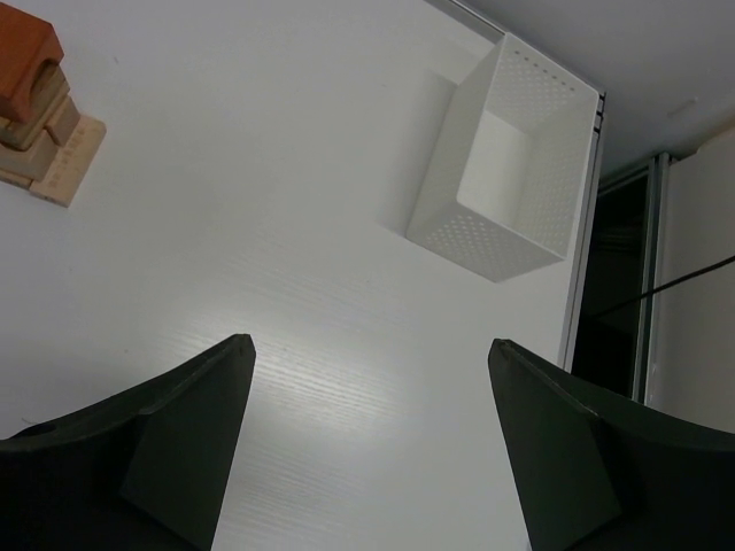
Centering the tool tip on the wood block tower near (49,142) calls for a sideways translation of 9.3 inches to the left.
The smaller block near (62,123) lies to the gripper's left.
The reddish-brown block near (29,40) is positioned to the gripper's left.
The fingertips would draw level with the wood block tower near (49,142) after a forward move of 8.5 inches.
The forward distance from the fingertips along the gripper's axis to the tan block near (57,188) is 7.9 inches.
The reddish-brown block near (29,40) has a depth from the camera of 10.8 inches.
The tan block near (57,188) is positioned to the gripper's left.
